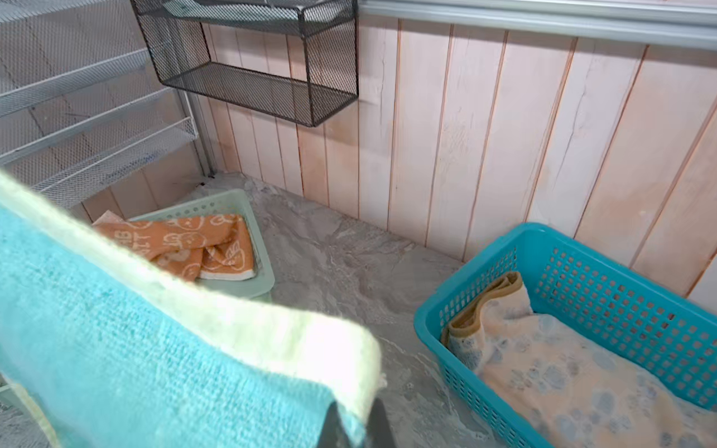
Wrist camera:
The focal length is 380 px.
<question>In terms of depth, which comes first from the camera: the peach paw-print towel @ [625, 412] or the orange bunny towel @ [184, 240]?</question>
<answer>The nearer one is the peach paw-print towel.</answer>
<question>I'm checking: the point at [590, 426] further than 100 cm from the camera?</question>
<answer>No</answer>
<question>So which is further, the point at [99, 345] or the point at [600, 39]?</question>
<answer>The point at [600, 39] is more distant.</answer>
<question>How far is the point at [129, 414] located from the peach paw-print towel @ [625, 412]?</question>
<answer>That's roughly 49.9 cm.</answer>
<question>Checking: how far is the point at [129, 414] from my camera right now?</question>
<answer>Approximately 13.9 cm.</answer>
<question>Is it the case that the point at [655, 174] is closer to the camera than the point at [213, 39]?</question>
<answer>Yes</answer>
<question>Can you measure the orange bunny towel @ [184, 240] to the point at [655, 174]?</question>
<answer>65.9 cm</answer>
<question>Could you estimate how far the point at [535, 137] is from the camera?</question>
<answer>I'd say 48.9 cm.</answer>
